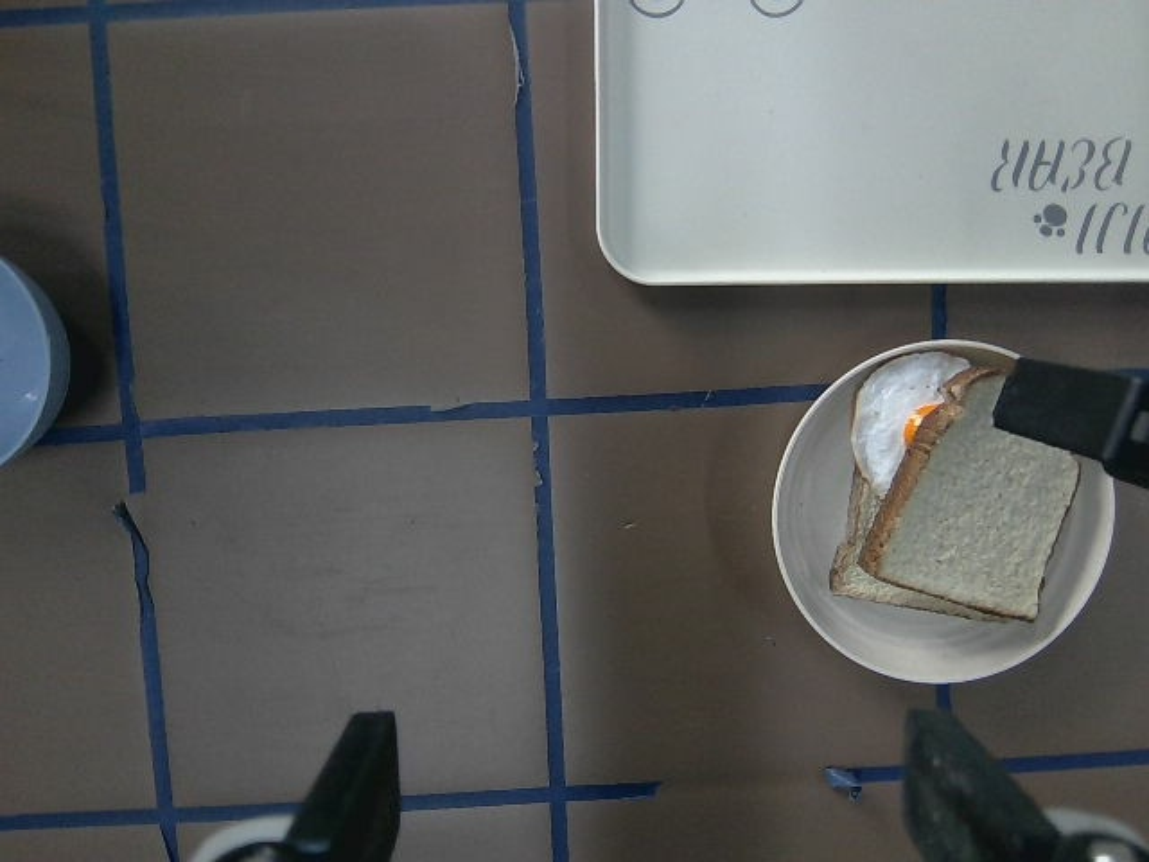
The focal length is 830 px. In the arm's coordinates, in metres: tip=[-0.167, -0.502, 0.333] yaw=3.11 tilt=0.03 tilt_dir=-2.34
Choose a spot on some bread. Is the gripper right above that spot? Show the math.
Bread: at (979, 521)
Spot straight below the gripper: (590, 481)
Error right in the image ≈ 0.218 m
Error up in the image ≈ -0.021 m
Image right, in the arm's axes = (cos(yaw), sin(yaw)) = (cos(3.11), sin(3.11)) = (-1.000, 0.032)
Image up, in the arm's axes = (-sin(yaw), cos(yaw)) = (-0.032, -1.000)
Move = error right × image right + error up × image up = 0.218 × (-1.000, 0.032) + (-0.021) × (-0.032, -1.000) = (-0.217, 0.028) m
Target = tip + move = (-0.167, -0.502) + (-0.217, 0.028) = (-0.384, -0.474) m
Distance to move = √((-0.217)² + 0.028²) = 0.219 m
Lined up (within 0.02 m)? 0.219 ≥ 0.02, so no
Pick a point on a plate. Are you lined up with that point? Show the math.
Plate: at (808, 541)
Spot straight below the gripper: (590, 481)
Error right in the image ≈ 0.130 m
Error up in the image ≈ -0.038 m
Image right, in the arm's axes = (cos(yaw), sin(yaw)) = (cos(3.11), sin(3.11)) = (-1.000, 0.032)
Image up, in the arm's axes = (-sin(yaw), cos(yaw)) = (-0.032, -1.000)
Move = error right × image right + error up × image up = 0.130 × (-1.000, 0.032) + (-0.038) × (-0.032, -1.000) = (-0.129, 0.042) m
Target = tip + move = (-0.167, -0.502) + (-0.129, 0.042) = (-0.296, -0.460) m
Distance to move = √((-0.129)² + 0.042²) = 0.136 m
Lined up (within 0.02 m)? 0.136 ≥ 0.02, so no
